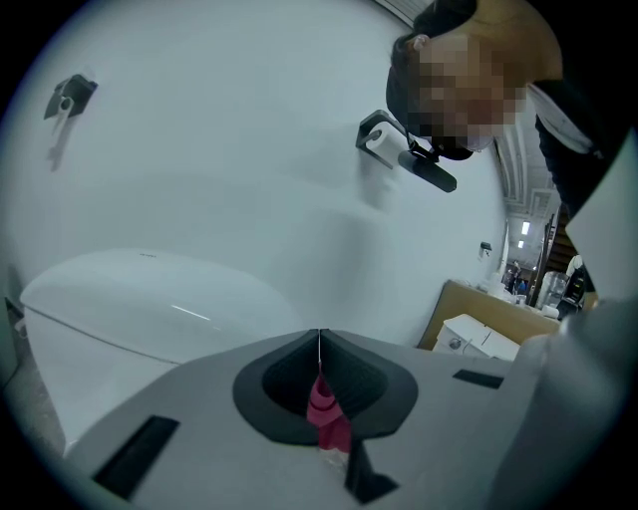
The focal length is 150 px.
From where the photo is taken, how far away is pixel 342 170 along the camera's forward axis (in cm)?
39.6

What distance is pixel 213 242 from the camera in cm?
31.7

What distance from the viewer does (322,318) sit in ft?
1.547

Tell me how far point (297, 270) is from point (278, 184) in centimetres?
22.8

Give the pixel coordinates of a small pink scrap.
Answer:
(327, 418)

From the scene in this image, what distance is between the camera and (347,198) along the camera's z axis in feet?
1.378

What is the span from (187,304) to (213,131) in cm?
43.7

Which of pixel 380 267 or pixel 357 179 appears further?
pixel 380 267

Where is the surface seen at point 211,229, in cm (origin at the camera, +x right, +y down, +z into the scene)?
(-24.5, -6.2, 30.9)

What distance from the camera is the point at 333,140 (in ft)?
1.202

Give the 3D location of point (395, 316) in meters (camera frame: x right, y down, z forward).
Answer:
(0.364, 0.281, 0.627)

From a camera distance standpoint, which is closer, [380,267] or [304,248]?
[304,248]

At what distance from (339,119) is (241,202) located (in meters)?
0.376

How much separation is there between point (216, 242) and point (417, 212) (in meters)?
0.711

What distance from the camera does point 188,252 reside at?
29.8cm

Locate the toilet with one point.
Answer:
(151,298)

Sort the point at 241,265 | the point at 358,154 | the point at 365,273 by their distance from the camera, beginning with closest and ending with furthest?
the point at 241,265 → the point at 358,154 → the point at 365,273

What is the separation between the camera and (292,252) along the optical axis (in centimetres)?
39.4

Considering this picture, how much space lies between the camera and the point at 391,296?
581mm
